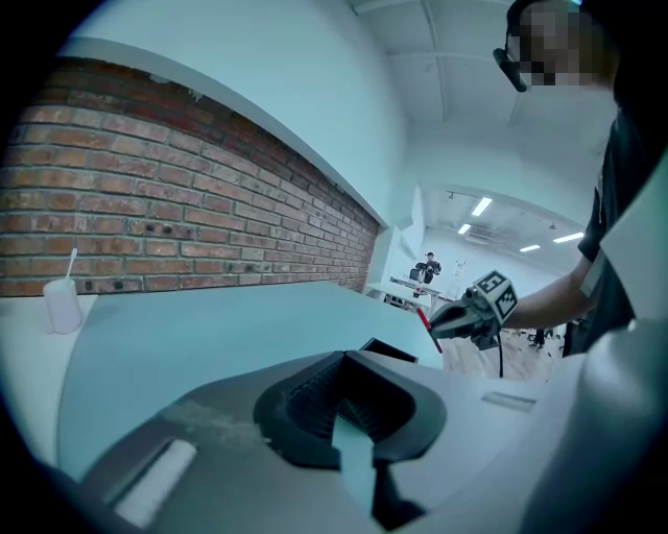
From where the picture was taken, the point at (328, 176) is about 911 mm away.
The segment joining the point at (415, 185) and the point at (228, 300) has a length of 2009 mm.
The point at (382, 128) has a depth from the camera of 1034 mm.
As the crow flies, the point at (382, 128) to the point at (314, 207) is 973 mm.
